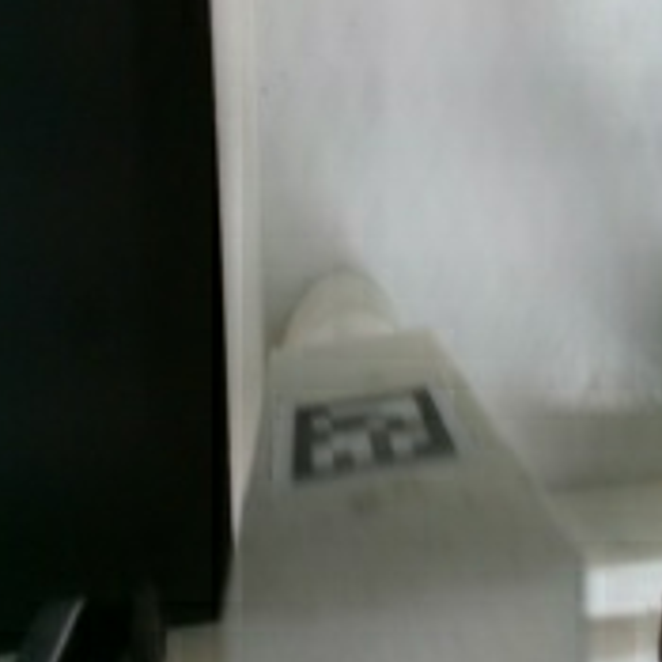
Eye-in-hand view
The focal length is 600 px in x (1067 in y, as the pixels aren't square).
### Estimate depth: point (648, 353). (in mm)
159mm.

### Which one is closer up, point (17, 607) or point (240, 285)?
Point (240, 285).

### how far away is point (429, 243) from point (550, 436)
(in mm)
46mm.

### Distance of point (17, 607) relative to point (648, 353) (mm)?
169mm.

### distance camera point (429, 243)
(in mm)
151mm.

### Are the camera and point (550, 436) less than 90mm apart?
No.

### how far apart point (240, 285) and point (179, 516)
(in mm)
48mm.

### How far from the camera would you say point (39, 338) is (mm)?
147mm.

